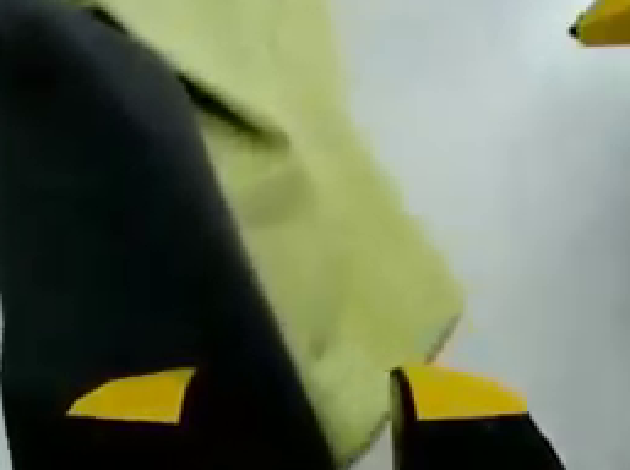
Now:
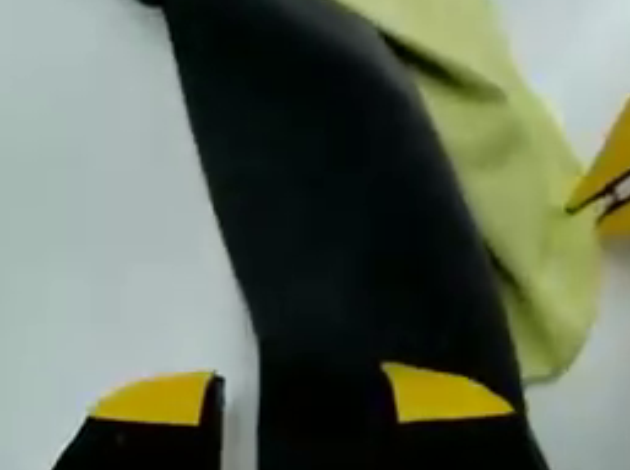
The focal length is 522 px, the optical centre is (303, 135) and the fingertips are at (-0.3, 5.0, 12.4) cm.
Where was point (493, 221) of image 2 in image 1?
[269, 278]
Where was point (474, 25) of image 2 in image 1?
[296, 64]
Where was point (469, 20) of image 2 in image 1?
[291, 59]
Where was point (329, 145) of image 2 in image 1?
[104, 191]
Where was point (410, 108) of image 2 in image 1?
[187, 154]
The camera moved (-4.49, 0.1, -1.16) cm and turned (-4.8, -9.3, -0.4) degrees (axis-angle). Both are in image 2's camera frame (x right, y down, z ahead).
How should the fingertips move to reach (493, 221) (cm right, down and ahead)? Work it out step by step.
Same point in image 1: (269, 278)
Lens distortion: too large to triangulate
Depth by eye ≈ 15.2 cm
Right of the camera ≈ 5.9 cm
Down from the camera ≈ 2.6 cm
From the fingertips = (right, down, depth) − fingertips = (5.9, 2.6, 15.2) − (-0.3, 5.0, 12.4) = (6.2, -2.4, 2.8) cm
Is that point where the fingertips would close? no
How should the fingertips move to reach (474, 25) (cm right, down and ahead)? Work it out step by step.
Same point in image 1: (296, 64)
Lens distortion: too large to triangulate
Depth by eye ≈ 23.7 cm
Right of the camera ≈ 8.2 cm
Down from the camera ≈ -5.3 cm
From the fingertips = (right, down, depth) − fingertips = (8.2, -5.3, 23.7) − (-0.3, 5.0, 12.4) = (8.5, -10.3, 11.3) cm
Is that point where the fingertips would close? no
